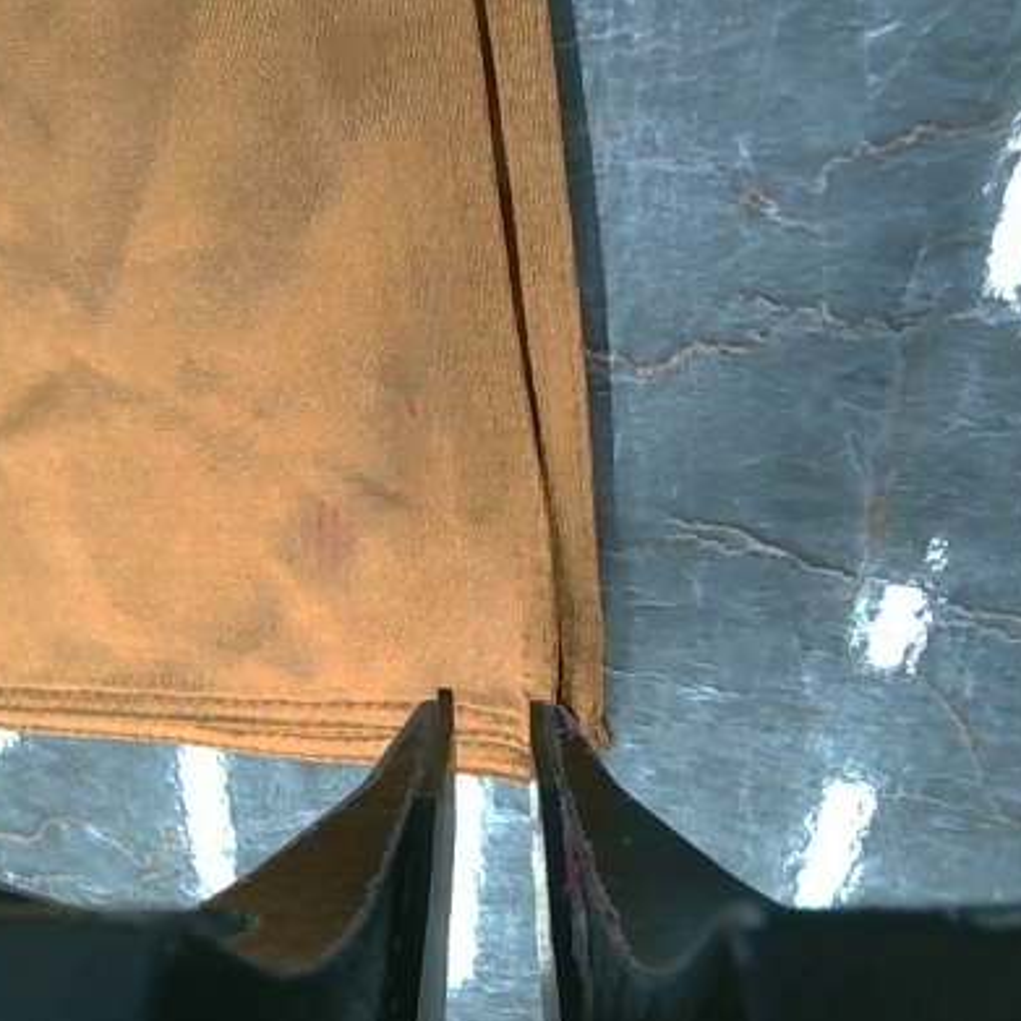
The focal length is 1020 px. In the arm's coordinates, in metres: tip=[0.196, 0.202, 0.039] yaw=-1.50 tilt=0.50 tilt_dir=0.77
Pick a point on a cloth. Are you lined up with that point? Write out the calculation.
Cloth: at (129, 359)
Spot straight below the gripper: (545, 635)
Offset right in the image ≈ -0.073 m
Offset up in the image ≈ 0.041 m
Image right, in the arm's axes = (cos(yaw), sin(yaw)) = (cos(-1.50), sin(-1.50)) = (0.071, -0.997)
Image up, in the arm's axes = (-sin(yaw), cos(yaw)) = (0.997, 0.071)
Move = offset right × image right + offset up × image up = -0.073 × (0.071, -0.997) + 0.041 × (0.997, 0.071) = (0.036, 0.076) m
Goal = tip + move = (0.196, 0.202) + (0.036, 0.076) = (0.232, 0.278) m
Distance to move = √(0.036² + 0.076²) = 0.084 m
Lined up (within 0.02 m)? 0.084 ≥ 0.02, so no
